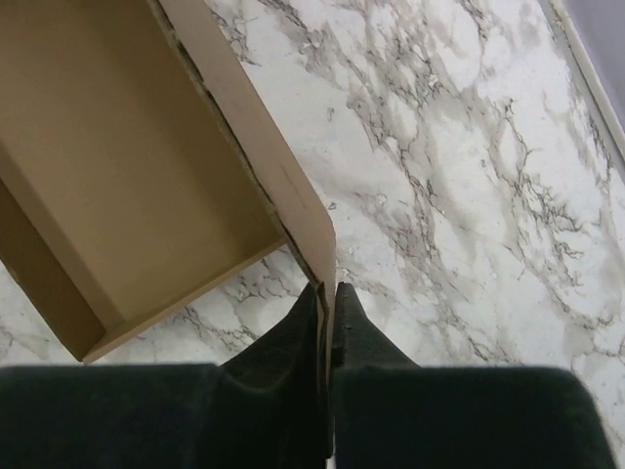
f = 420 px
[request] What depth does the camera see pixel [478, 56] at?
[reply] 38.9 centimeters.
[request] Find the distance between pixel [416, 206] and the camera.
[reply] 37.7 centimeters.
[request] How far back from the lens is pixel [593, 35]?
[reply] 40.7 centimeters.
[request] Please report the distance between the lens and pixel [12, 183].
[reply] 32.4 centimeters.
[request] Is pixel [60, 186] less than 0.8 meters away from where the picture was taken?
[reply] Yes.
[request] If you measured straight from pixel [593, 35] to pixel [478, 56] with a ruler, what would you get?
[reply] 13.5 centimeters.
